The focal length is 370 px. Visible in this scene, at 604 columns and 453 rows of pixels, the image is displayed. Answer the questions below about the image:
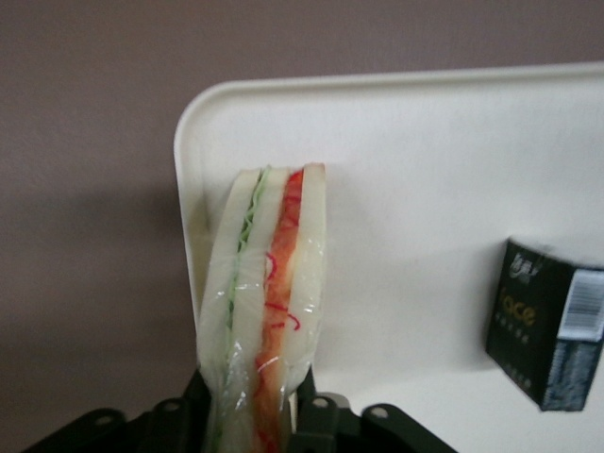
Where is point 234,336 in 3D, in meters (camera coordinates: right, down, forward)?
(-0.024, 0.036, 0.124)

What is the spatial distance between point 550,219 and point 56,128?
282mm

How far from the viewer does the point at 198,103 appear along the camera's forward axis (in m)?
0.19

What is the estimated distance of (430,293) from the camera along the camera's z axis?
0.715 feet

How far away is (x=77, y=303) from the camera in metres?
0.22

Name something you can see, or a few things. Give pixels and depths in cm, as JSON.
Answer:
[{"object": "sandwich", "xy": [268, 302], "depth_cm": 13.0}, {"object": "black box", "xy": [547, 335], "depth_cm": 17.3}]

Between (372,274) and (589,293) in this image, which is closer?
(589,293)

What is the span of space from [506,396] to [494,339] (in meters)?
0.05

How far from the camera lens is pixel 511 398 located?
0.23 metres

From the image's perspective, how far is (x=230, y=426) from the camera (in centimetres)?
11.3

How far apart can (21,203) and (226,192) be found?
115 millimetres

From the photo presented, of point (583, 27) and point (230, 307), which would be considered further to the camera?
point (583, 27)

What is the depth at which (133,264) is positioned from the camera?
0.21 m

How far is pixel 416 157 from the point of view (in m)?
0.20

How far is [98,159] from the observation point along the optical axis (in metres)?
0.20

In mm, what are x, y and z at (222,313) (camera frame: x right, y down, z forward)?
(-29, 29, 128)

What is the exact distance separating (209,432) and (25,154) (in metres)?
0.18

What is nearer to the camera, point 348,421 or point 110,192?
point 348,421
